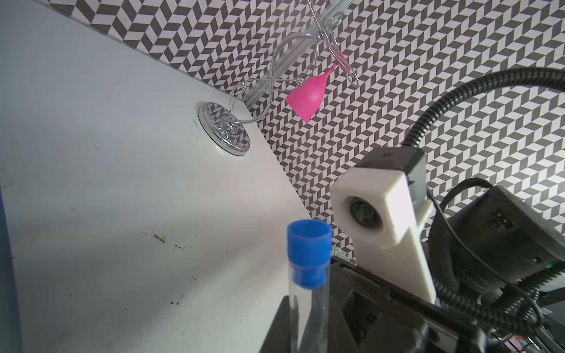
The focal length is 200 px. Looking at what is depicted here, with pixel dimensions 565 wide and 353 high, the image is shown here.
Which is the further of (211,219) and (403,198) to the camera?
(211,219)

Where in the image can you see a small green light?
[549,266]

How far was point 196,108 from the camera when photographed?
48.6 cm

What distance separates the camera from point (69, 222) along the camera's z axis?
201 mm

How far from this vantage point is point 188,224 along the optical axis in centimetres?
30.7

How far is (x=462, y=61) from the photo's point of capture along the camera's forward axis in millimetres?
554

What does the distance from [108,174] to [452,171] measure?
782mm

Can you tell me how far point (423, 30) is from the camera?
22.76 inches

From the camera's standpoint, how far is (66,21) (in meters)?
0.315

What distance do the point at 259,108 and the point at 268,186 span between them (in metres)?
0.370

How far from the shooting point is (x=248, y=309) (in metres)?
0.319

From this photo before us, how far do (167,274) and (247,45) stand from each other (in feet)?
2.015

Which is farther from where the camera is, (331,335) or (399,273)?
(399,273)

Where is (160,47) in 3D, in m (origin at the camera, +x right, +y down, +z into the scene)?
(-0.317, -0.303, 0.453)

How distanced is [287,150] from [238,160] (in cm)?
28.8

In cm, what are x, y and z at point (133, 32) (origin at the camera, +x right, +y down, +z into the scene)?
(-33.6, -29.6, 40.3)

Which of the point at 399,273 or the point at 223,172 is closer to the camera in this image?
the point at 399,273

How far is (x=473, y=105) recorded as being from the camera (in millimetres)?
556
